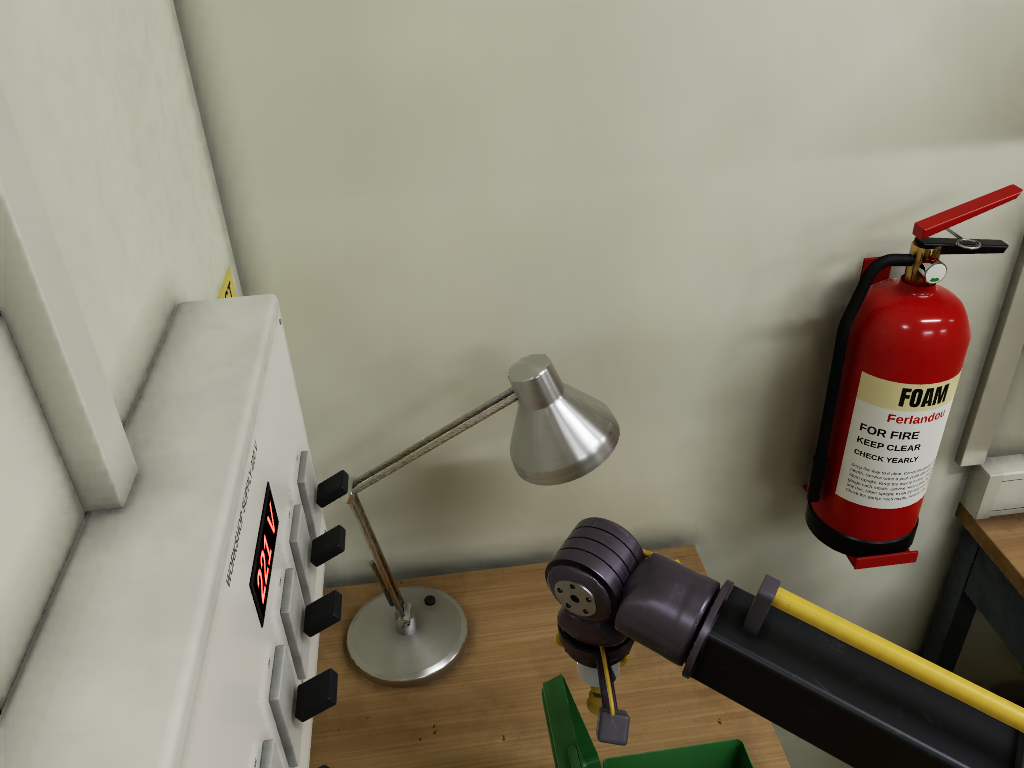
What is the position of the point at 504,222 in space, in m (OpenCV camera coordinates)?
(-0.009, -0.196, 1.042)

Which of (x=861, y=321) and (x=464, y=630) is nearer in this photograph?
(x=861, y=321)

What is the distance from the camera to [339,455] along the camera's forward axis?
1199 millimetres

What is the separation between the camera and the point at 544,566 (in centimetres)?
131.9

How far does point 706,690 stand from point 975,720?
54.6cm

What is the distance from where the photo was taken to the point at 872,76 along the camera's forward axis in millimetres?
1001

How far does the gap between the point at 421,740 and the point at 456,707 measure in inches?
2.46

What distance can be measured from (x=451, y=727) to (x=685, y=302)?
0.627 m

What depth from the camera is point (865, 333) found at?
1053mm

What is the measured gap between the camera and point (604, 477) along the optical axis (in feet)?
4.207

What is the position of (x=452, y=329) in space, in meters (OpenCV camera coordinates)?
(-0.077, -0.071, 1.113)

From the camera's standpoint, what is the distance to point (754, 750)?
104.7cm

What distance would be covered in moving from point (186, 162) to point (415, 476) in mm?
552

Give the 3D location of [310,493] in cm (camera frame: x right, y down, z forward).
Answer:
(-18.9, 10.3, 80.3)

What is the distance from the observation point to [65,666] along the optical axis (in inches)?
17.14

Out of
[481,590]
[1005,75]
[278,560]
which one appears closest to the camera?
[278,560]

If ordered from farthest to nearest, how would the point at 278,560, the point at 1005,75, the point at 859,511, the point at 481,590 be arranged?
the point at 481,590, the point at 859,511, the point at 1005,75, the point at 278,560

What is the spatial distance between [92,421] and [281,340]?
0.283 metres

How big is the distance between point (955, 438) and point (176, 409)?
116.9cm

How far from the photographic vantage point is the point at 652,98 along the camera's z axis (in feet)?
3.223

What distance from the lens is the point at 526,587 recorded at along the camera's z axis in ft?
4.214

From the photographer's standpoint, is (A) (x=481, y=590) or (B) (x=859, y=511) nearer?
(B) (x=859, y=511)

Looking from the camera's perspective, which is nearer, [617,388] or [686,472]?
[617,388]
